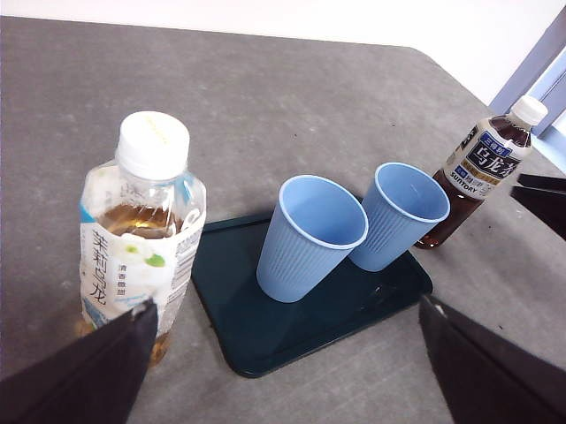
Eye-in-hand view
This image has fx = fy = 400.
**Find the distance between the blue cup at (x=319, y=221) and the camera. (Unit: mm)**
I'd say 392 millimeters.

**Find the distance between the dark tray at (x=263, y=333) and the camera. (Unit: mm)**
I'd say 367 millimeters.

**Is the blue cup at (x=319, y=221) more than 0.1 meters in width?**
no

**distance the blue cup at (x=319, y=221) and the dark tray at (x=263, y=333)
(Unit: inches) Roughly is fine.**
Looks like 5 inches.

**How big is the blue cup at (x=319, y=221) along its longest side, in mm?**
It's 119 millimeters long.

